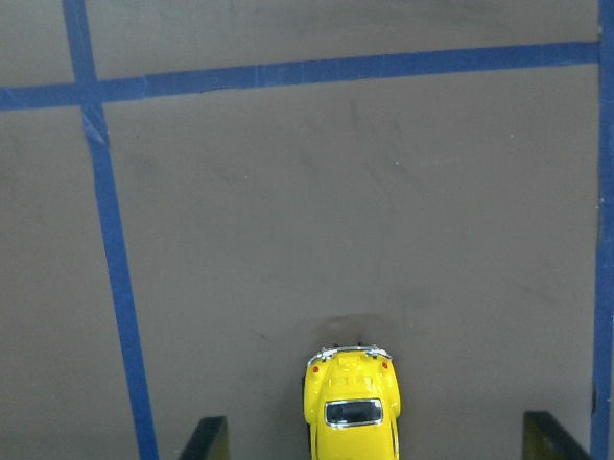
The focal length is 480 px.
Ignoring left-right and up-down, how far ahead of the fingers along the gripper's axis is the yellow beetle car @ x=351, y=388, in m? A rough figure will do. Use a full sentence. Ignoring sideways offset, the yellow beetle car @ x=351, y=388 is ahead of the fingertips along the gripper's pointing direction by 0.06 metres.
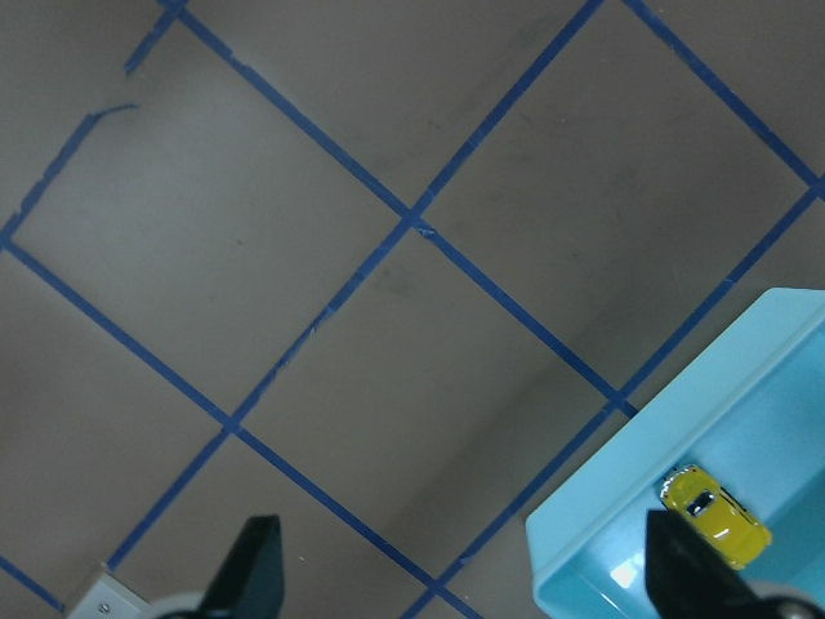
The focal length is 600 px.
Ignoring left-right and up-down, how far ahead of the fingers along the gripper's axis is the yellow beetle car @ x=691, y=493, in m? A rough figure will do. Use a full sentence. Ignoring sideways offset, the yellow beetle car @ x=691, y=493 is ahead of the fingertips along the gripper's pointing direction by 0.33 metres.
